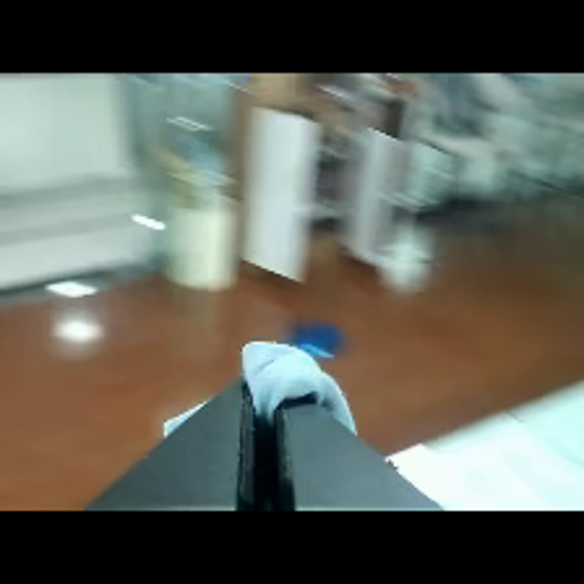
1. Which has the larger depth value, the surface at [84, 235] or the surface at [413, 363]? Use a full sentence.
Given the surface at [84, 235] and the surface at [413, 363], the farther one from the lens is the surface at [84, 235].
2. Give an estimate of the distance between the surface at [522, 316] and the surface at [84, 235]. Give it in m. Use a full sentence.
The surface at [522, 316] and the surface at [84, 235] are 1.93 m apart.
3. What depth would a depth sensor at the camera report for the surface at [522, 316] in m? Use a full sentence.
The scene depth at the surface at [522, 316] is 2.65 m.
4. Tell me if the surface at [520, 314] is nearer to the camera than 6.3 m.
yes
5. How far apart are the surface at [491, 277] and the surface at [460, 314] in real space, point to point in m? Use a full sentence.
distance from the surface at [491, 277] to the surface at [460, 314] is roughly 0.41 m
